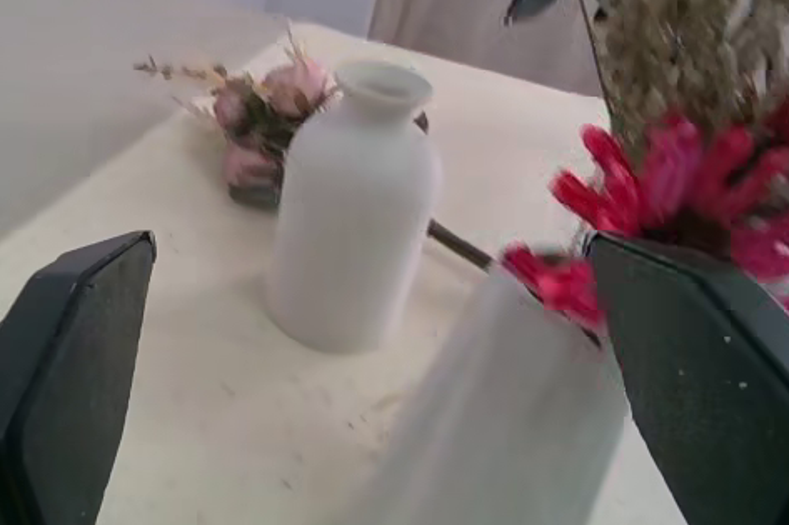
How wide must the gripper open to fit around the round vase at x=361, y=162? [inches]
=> Approximately 2.8 inches
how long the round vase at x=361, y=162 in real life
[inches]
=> Approximately 5.8 inches
